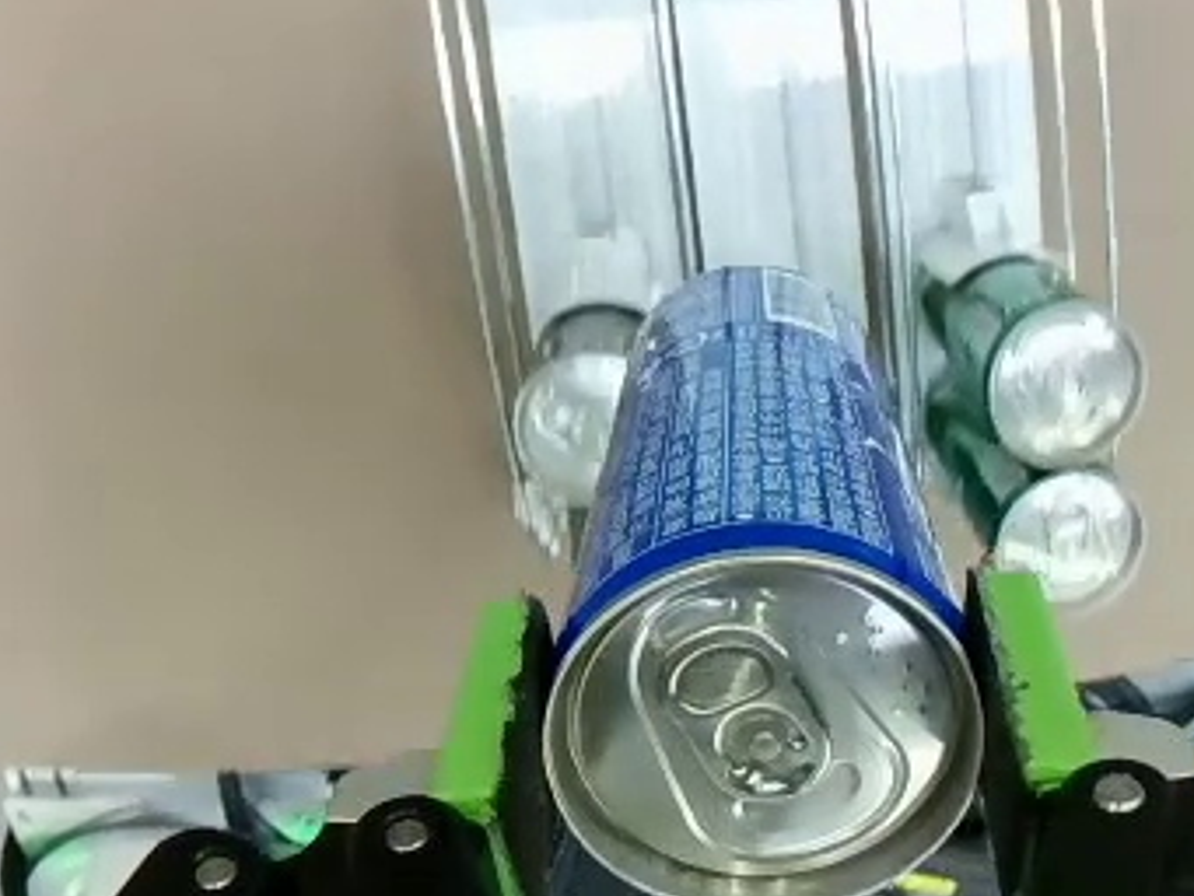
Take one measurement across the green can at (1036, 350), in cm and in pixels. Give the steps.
True span ≈ 5.1 cm
Endpoints: (969, 390), (1108, 309)
Span in pixels = √((1108 − 969)² + (390 − 309)²) = 161 px
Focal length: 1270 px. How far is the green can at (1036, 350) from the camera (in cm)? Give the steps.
Distance = focal length × true span ÷ span in pixels = 1270 × 5.1 ÷ 161 = 40.2 cm
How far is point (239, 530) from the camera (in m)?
0.545
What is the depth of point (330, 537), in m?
0.546
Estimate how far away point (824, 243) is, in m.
0.504
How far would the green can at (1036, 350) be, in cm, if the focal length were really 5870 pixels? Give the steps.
Distance = focal length × true span ÷ span in pixels = 5870 × 5.1 ÷ 161 = 185.9 cm
